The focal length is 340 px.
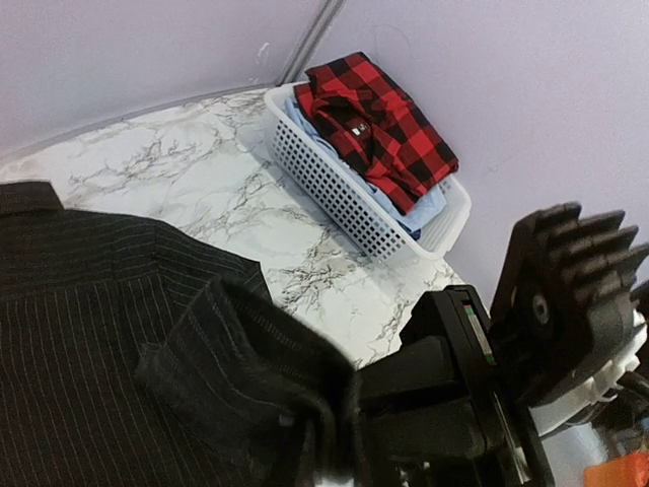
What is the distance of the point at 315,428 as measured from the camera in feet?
0.254

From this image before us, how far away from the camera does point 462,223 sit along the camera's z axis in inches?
21.29

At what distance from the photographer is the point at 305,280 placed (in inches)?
17.86

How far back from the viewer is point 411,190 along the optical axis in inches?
21.04

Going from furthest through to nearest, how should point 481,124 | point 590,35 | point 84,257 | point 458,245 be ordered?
1. point 458,245
2. point 481,124
3. point 590,35
4. point 84,257

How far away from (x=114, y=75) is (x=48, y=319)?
0.342 meters

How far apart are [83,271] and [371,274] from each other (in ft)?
1.290

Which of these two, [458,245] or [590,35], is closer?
[590,35]

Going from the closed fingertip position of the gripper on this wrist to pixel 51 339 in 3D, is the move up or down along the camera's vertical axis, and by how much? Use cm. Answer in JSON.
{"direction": "down", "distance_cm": 3.2}

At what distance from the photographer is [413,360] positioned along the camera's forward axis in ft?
0.384

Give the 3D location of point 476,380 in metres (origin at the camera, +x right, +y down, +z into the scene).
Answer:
(0.054, 0.049, 0.114)

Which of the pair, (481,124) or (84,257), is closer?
(84,257)

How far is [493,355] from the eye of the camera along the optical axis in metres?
0.123

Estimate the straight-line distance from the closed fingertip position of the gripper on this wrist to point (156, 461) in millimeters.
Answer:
263

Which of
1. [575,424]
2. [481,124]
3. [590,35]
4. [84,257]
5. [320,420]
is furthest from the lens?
[481,124]

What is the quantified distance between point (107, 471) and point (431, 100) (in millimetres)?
705

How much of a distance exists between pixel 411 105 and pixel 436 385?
565 mm

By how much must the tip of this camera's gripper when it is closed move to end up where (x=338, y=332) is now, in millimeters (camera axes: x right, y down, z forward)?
(9, 53, 343)

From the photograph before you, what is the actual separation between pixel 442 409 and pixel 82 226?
390 millimetres

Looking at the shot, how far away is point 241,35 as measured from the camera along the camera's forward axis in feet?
1.647

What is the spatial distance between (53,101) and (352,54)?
0.504 m

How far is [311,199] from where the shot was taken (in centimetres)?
53.9

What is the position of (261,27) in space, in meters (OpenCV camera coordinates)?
(-0.126, -0.401, 0.520)

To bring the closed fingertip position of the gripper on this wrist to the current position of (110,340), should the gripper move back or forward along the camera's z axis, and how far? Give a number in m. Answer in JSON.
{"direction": "forward", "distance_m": 0.189}

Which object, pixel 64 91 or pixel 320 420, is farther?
pixel 64 91

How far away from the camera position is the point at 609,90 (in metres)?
0.370

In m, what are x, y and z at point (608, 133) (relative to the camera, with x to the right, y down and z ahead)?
(0.444, -0.186, 0.400)
